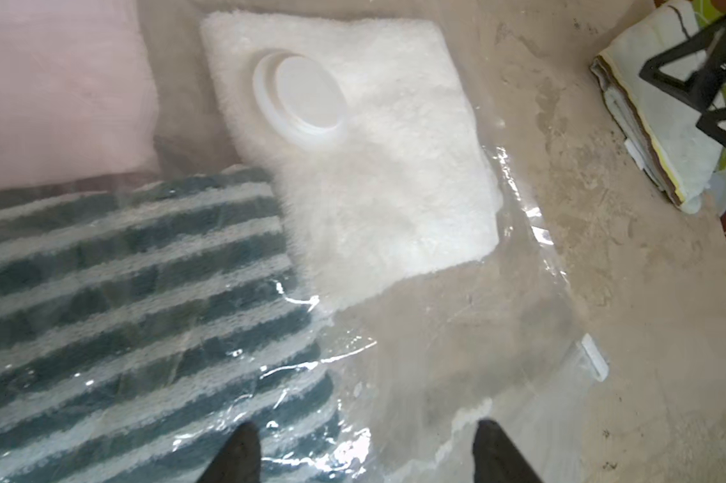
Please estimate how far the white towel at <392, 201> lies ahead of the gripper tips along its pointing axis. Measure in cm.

Still 14.4 centimeters.

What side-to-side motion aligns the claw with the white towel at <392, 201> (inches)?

Best guess: 0.4 inches right.

